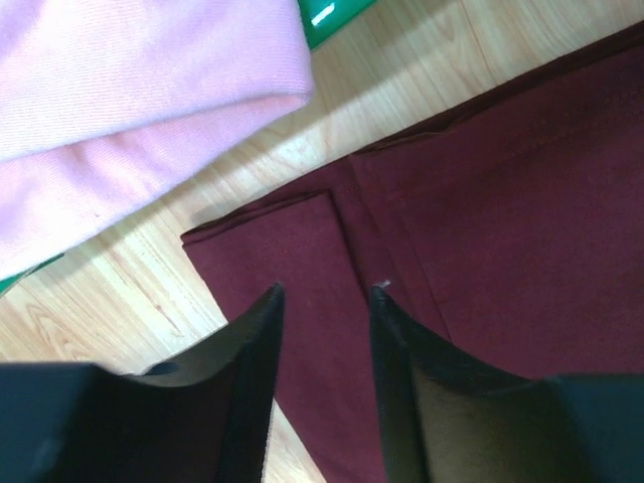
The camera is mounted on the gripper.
The spot at pixel [271, 99] and the spot at pixel [132, 306] differ in depth, and the closer of them is the spot at pixel [271, 99].
The camera sees the spot at pixel [418, 352] at a depth of 8.6 centimetres.
For the spot at pixel [97, 285] versus the spot at pixel [424, 267], the deeper object is the spot at pixel [97, 285].
The distance from the camera to the spot at pixel [346, 205] comes out to 17.5 centimetres.
